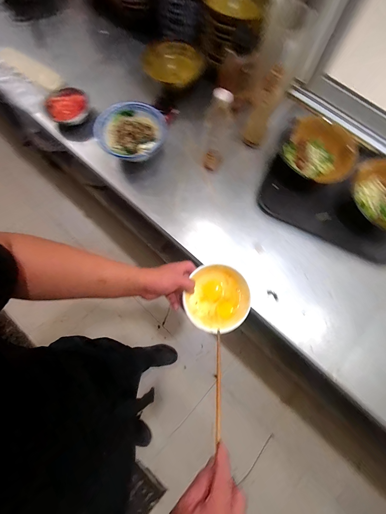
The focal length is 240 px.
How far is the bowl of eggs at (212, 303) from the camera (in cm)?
49.1
